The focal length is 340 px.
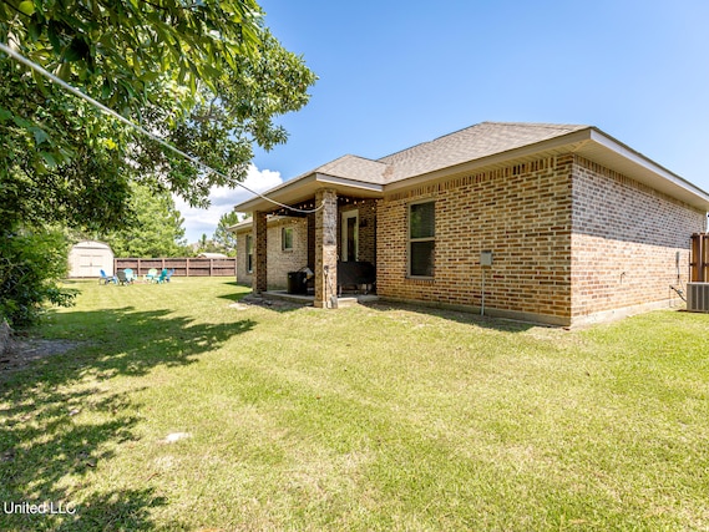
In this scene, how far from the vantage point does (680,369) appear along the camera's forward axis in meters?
3.85

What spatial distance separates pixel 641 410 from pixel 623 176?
6.19 metres

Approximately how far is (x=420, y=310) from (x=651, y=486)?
229 inches

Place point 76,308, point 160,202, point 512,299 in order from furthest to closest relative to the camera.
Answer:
point 160,202 > point 76,308 > point 512,299

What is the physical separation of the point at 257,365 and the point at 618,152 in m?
6.94

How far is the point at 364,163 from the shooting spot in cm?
1078

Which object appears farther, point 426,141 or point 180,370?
point 426,141

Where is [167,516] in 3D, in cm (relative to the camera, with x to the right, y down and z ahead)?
(-101, 136, 189)

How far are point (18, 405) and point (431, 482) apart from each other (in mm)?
4061

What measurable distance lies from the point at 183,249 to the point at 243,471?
42.0 meters

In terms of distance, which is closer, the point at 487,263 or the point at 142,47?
the point at 142,47

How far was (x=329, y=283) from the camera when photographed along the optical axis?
8.66m

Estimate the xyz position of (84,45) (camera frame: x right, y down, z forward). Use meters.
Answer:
(-1.47, -1.20, 1.91)

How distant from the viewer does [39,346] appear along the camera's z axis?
5.79m

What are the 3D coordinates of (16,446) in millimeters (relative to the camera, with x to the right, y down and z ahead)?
(-2561, 1373, 2688)

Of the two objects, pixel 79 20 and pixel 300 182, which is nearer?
pixel 79 20

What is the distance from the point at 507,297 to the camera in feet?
21.9

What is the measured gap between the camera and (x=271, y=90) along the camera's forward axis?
804 centimetres

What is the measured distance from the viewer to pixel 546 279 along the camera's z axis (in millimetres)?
6081

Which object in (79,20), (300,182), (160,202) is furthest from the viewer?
(160,202)

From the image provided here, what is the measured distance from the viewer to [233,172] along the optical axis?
27.4ft

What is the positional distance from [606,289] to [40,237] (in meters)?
9.99

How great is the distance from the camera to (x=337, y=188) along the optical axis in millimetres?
8646
